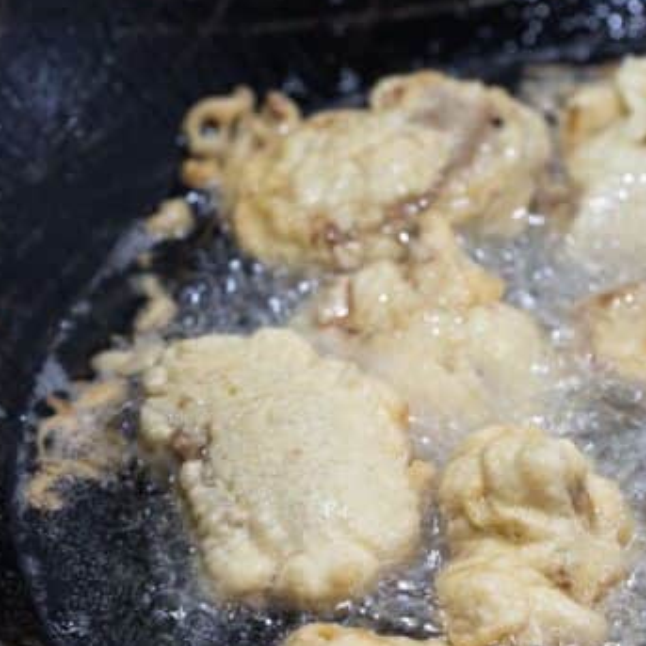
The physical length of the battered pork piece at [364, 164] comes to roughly 6.2 cm.
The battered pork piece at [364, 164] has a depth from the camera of 59.1 cm.
